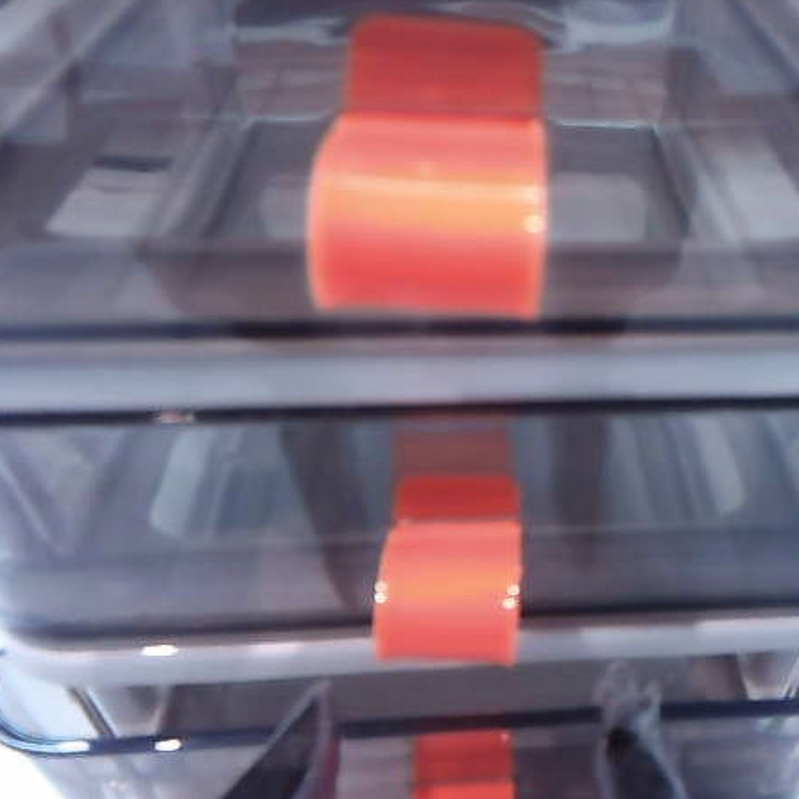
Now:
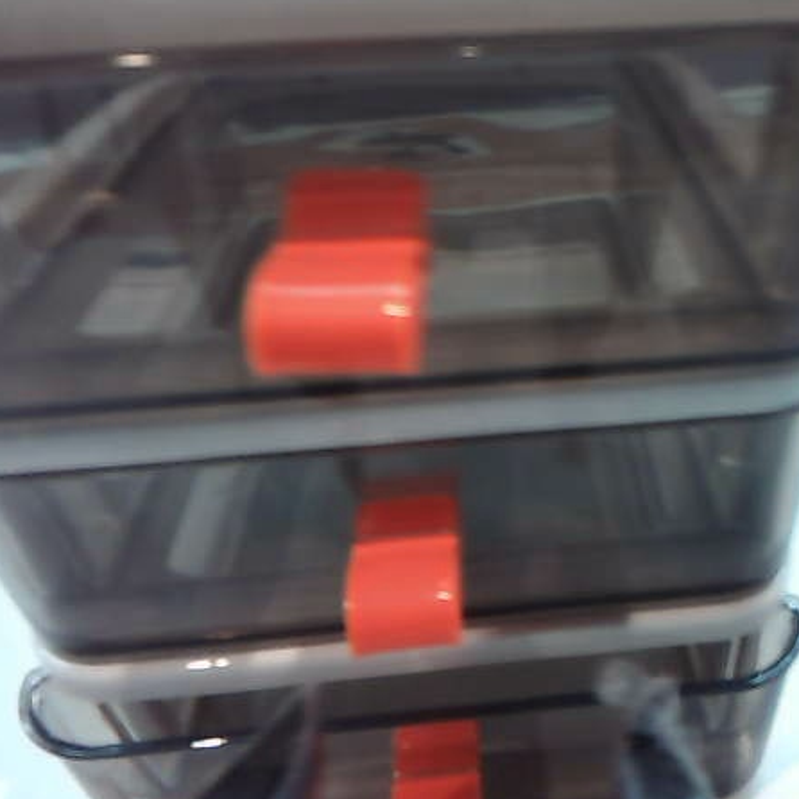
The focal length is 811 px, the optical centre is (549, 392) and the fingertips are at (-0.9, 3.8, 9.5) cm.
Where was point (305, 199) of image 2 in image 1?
[374, 57]
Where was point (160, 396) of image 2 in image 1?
[155, 325]
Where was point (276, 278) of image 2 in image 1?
[347, 166]
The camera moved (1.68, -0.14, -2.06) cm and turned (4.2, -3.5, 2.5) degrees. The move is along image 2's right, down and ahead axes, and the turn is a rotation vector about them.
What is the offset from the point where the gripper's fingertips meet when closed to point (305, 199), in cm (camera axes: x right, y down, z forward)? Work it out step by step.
In image 1: (374, 57)
Lens distortion: small
Without the rotation = (374, 57) rotated by (-4.2, 3.5, -2.5) degrees = (417, 135)
Disparity in x = 417 - 305 = 112 px
Pixels from centre = 417 - 549 = -132 px
Depth = (focal length * move right - pixels from centre * move ahead) / disparity = (811 * 1.68 - (-132) * (-2.06)) / 112 = (1362.48 - 271.92) / 112 = 1090.56 / 112 = 9.7 cm
Right of the camera = (x - centre x) * depth / focal length = (305 - 549) * 9.7 / 811 = -2.9 cm
Down from the camera = (y - centre y) * depth / focal length = (199 - 392) * 9.7 / 811 = -2.3 cm
Offset = (right, down, depth) - fingertips = (-2.9, -2.3, 9.7) - (-0.9, 3.8, 9.5) = (-2.0, -6.1, 0.2) cm
If I closed now, would that point be between the fingertips? no
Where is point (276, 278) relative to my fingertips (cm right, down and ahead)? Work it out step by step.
In image 1: (347, 166)
Lens distortion: small
Without the rotation = (347, 166) rotated by (-4.2, 3.5, -2.5) degrees = (394, 239)
Disparity in x = 394 - 276 = 118 px
Pixels from centre = 394 - 549 = -155 px
Depth = (focal length * move right - pixels from centre * move ahead) / disparity = (811 * 1.68 - (-155) * (-2.06)) / 118 = (1362.48 - 319.3) / 118 = 1043.18 / 118 = 8.8 cm
Right of the camera = (x - centre x) * depth / focal length = (276 - 549) * 8.8 / 811 = -3.0 cm
Down from the camera = (y - centre y) * depth / focal length = (278 - 392) * 8.8 / 811 = -1.2 cm
Offset = (right, down, depth) - fingertips = (-3.0, -1.2, 8.8) - (-0.9, 3.8, 9.5) = (-2.1, -5.0, -0.7) cm
If I closed now, would that point be between the fingertips? no
